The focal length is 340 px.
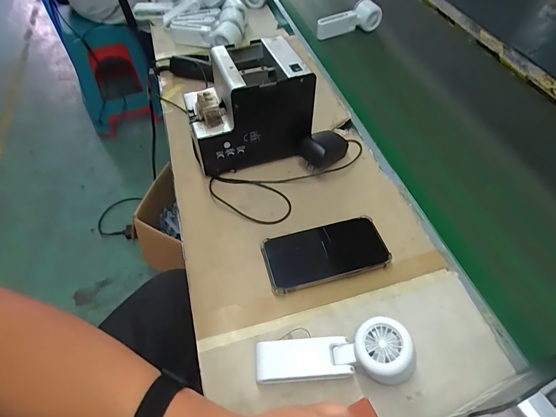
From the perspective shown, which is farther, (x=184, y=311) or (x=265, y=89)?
(x=184, y=311)

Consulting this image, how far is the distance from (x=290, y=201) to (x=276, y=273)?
0.139 m

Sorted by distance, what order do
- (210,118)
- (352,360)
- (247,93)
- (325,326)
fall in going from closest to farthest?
(352,360)
(325,326)
(247,93)
(210,118)

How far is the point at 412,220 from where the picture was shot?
49.7cm

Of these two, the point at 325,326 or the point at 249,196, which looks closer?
the point at 325,326

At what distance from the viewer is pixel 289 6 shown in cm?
103.4

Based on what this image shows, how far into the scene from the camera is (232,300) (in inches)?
16.77

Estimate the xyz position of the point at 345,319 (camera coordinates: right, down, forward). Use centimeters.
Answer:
(8.2, 13.6, 41.7)

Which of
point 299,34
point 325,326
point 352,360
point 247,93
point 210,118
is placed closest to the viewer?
point 352,360

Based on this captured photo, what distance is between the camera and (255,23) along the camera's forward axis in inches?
35.34

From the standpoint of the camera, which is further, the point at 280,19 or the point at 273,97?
the point at 280,19

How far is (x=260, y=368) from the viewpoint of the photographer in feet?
1.177

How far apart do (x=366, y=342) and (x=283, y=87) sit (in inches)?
13.62

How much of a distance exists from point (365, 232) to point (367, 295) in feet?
0.298

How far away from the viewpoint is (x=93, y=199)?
1.677 metres

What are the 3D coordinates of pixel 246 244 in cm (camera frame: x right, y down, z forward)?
(-4.5, 5.1, 48.3)

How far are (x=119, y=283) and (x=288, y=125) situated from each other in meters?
1.080

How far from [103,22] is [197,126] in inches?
61.51

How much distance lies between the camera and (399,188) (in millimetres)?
548

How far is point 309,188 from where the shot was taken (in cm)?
54.9

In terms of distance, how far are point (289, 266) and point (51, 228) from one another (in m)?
1.672

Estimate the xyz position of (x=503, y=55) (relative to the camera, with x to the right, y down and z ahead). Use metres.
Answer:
(0.548, -0.373, 0.833)

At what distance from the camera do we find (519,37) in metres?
0.992
